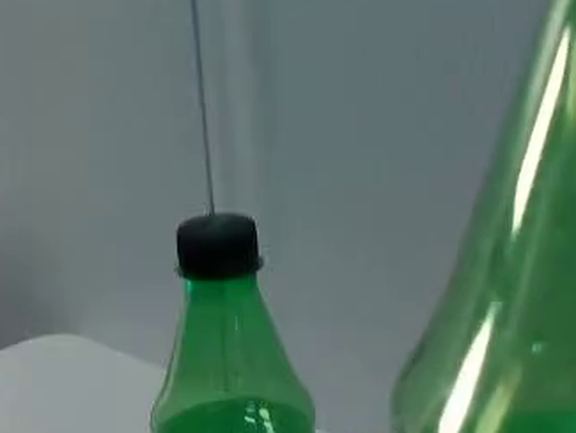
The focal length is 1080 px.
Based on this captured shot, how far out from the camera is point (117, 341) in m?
0.875

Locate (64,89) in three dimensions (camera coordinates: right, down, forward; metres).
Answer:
(-0.175, -0.100, 0.841)

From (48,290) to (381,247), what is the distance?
15.47 inches

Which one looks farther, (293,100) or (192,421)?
(293,100)

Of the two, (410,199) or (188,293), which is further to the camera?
(410,199)

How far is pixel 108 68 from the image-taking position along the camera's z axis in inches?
31.21

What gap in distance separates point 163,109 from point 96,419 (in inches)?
9.03

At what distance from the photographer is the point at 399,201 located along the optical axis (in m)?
0.631

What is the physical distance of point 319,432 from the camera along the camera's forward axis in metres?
0.723

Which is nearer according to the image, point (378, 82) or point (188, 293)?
point (188, 293)

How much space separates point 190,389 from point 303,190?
31.3cm

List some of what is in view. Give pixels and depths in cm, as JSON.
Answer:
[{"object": "grey wall", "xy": [20, 29], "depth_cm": 86.4}]

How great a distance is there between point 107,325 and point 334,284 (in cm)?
26.8

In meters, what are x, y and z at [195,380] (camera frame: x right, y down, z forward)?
(-0.033, 0.059, 0.383)

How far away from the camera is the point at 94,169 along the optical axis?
2.750 feet

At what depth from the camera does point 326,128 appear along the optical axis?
65.6 centimetres

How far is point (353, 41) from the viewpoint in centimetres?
62.6

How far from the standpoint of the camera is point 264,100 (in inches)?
27.06
